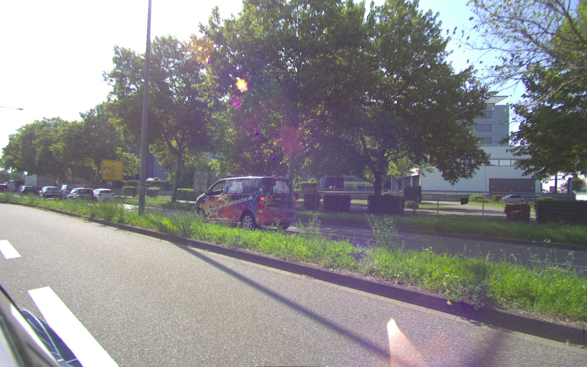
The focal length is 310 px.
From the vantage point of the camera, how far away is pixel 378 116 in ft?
57.7

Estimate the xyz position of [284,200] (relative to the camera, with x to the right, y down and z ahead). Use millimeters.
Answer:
(-133, 562, 9742)

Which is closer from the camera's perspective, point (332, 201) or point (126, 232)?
point (126, 232)

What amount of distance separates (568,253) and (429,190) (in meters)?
61.2

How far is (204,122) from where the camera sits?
26.0 meters

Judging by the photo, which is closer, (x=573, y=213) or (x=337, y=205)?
(x=573, y=213)

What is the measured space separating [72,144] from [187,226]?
43281 mm

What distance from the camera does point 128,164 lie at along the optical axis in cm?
4744

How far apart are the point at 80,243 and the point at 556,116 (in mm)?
20817

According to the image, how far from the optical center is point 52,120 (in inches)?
2568

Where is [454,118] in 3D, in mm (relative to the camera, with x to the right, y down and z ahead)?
(11661, -4405, 21475)

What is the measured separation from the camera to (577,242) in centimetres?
866

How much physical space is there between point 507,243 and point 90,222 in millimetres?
15577

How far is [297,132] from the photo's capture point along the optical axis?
65.0 feet

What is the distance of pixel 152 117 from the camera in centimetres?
2551

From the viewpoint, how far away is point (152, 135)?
999 inches

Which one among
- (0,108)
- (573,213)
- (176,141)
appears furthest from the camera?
(0,108)

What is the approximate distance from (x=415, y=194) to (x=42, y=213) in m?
43.9

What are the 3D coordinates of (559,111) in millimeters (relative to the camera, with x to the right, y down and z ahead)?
(15867, -4036, 17914)

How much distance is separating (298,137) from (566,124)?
47.4 feet

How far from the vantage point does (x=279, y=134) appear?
21368mm

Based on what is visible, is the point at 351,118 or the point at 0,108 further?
the point at 0,108

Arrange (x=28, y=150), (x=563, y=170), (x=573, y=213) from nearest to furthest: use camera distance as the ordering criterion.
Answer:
(x=573, y=213), (x=563, y=170), (x=28, y=150)
